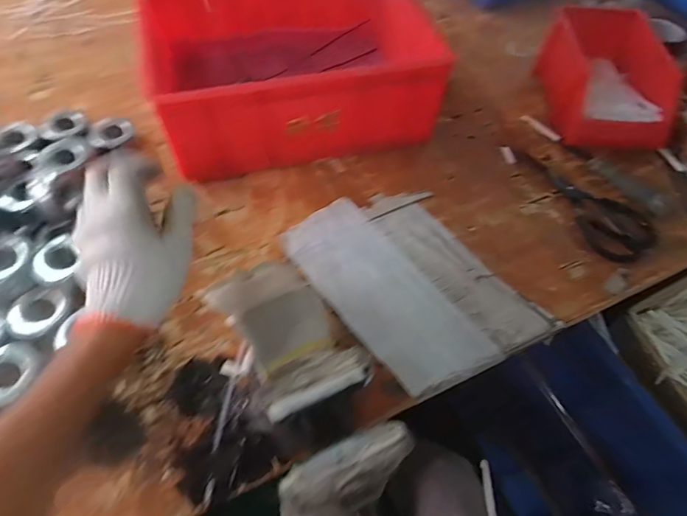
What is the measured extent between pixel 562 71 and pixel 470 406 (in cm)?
81.3

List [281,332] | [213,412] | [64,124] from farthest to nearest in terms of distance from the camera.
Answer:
[64,124]
[213,412]
[281,332]

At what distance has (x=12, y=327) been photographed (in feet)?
1.60

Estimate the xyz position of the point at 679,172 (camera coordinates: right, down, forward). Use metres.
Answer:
(0.527, -0.135, 0.697)

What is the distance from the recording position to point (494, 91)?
780mm

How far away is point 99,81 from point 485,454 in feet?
3.97

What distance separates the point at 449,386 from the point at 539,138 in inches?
18.20

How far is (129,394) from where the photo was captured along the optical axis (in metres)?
0.47

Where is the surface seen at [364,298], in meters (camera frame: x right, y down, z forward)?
(0.026, 0.050, 0.550)

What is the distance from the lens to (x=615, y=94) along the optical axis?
72.1cm

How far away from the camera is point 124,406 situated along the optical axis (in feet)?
1.53

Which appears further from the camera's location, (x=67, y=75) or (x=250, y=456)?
(x=67, y=75)

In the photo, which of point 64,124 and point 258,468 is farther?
point 64,124

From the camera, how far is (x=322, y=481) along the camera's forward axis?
329 millimetres

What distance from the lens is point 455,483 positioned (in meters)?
0.67

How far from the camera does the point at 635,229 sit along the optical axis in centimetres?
62.0

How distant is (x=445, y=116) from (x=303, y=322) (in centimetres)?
51.3

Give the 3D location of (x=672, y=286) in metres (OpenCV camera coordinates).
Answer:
(0.449, 0.039, 0.606)

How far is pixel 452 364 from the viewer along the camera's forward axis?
1.676 ft

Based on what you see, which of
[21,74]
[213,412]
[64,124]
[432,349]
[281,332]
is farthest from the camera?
[21,74]

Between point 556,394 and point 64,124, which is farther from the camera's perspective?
point 556,394

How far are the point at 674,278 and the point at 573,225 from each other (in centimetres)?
14.5

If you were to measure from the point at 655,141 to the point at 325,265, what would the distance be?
0.56 meters
